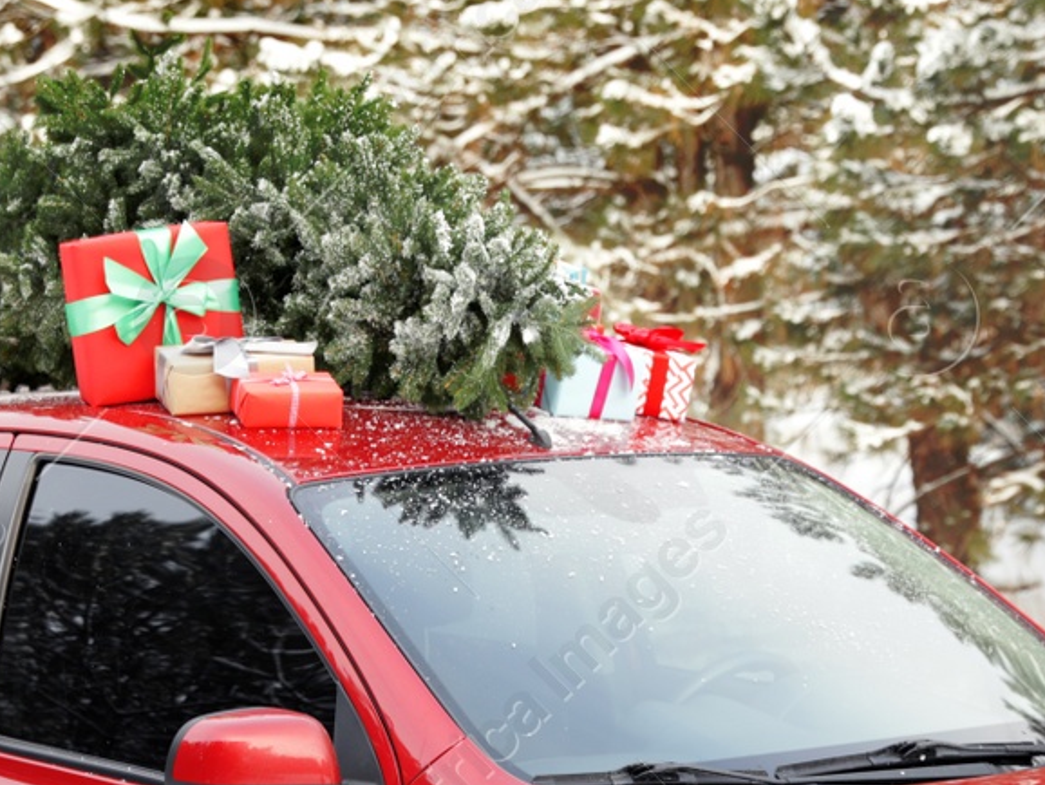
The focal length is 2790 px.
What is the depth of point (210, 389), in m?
5.520
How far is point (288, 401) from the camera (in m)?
5.352
